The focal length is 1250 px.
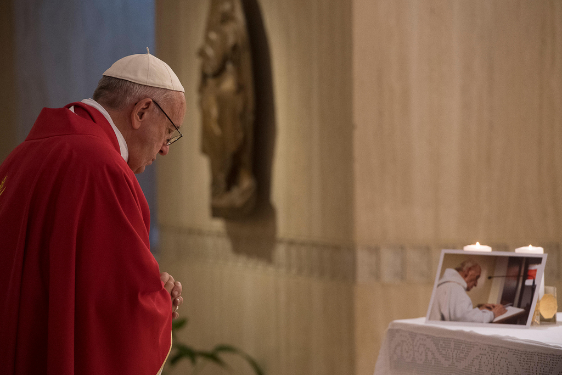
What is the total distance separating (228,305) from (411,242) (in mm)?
2998

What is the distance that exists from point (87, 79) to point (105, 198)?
9.55 metres

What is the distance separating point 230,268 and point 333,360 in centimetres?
237

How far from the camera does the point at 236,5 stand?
1000 centimetres

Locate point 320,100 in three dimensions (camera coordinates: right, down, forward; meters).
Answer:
(0.28, -0.62, 8.96)

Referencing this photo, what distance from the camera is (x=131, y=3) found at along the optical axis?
13.4 meters

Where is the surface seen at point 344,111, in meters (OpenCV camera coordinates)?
(0.43, -0.51, 8.44)

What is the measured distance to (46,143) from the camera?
162 inches

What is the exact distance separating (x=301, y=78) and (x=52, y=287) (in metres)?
5.66

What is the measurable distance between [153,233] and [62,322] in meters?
9.53

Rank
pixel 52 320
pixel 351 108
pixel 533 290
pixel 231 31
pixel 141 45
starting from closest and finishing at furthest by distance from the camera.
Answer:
pixel 52 320 < pixel 533 290 < pixel 351 108 < pixel 231 31 < pixel 141 45

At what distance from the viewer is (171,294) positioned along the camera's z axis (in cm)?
445

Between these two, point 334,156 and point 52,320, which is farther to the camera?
point 334,156

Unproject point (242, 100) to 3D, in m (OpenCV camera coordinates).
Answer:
(-0.30, -0.68, 9.87)

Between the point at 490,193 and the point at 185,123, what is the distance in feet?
13.3

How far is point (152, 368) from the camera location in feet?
13.6

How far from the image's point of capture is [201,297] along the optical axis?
11.6 metres

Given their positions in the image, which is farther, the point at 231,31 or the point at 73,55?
the point at 73,55

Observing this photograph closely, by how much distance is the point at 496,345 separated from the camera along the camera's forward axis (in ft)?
15.3

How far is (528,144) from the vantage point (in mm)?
8711

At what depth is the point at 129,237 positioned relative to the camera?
4.02 metres

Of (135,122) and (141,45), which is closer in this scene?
(135,122)

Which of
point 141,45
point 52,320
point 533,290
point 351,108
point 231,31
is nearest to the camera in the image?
point 52,320
